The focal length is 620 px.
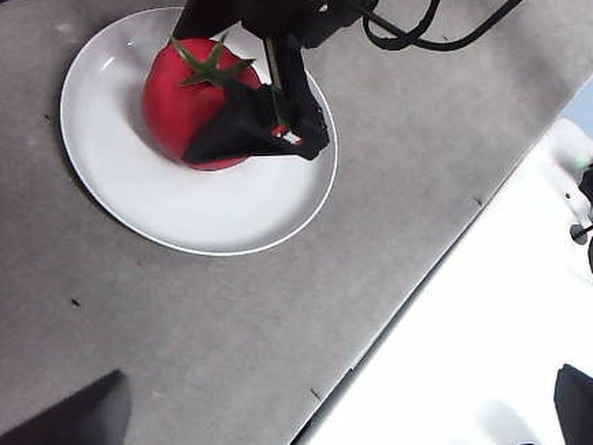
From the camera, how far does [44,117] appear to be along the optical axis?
413mm

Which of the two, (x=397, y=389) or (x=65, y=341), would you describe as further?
(x=397, y=389)

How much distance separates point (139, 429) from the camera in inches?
14.40

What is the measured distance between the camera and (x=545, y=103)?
587mm

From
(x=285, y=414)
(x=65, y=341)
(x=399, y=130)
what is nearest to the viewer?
(x=65, y=341)

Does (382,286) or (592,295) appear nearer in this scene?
(382,286)

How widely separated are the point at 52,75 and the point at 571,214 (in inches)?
17.07

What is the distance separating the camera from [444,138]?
20.73 inches

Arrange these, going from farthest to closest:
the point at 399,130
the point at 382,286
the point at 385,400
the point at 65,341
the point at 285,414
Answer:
1. the point at 399,130
2. the point at 382,286
3. the point at 385,400
4. the point at 285,414
5. the point at 65,341

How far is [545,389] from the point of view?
0.471 meters

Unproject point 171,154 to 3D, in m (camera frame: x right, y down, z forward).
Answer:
(-0.081, -0.045, 0.414)

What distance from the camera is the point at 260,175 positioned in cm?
44.7

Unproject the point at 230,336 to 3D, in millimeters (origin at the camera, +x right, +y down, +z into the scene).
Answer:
(-42, 73, 403)

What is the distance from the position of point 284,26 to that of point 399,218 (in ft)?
0.615

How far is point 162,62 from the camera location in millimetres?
385

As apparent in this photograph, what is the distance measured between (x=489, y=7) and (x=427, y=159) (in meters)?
0.202

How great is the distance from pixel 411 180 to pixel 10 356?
30.8cm

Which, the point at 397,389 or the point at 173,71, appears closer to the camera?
the point at 173,71

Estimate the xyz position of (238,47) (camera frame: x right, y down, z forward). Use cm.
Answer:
(-4.2, -13.1, 47.2)

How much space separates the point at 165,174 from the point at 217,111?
6.6cm

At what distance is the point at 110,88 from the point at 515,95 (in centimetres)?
36.3

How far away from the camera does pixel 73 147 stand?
1.308ft

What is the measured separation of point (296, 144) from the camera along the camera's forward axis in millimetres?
380
